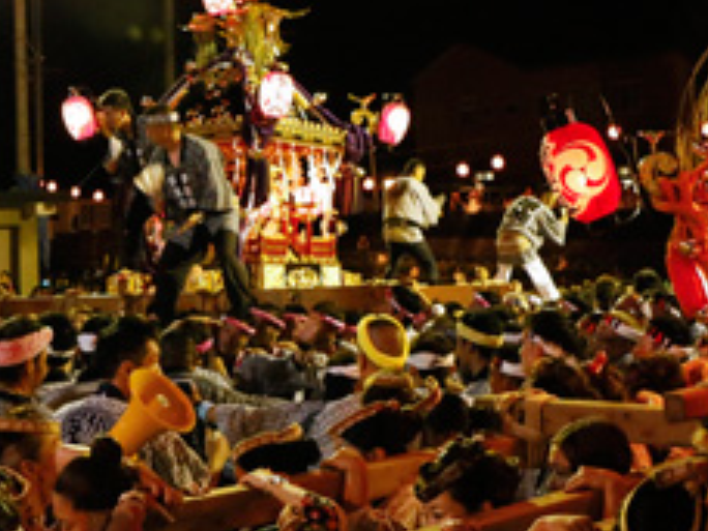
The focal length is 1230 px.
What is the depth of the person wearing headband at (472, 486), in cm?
337.1
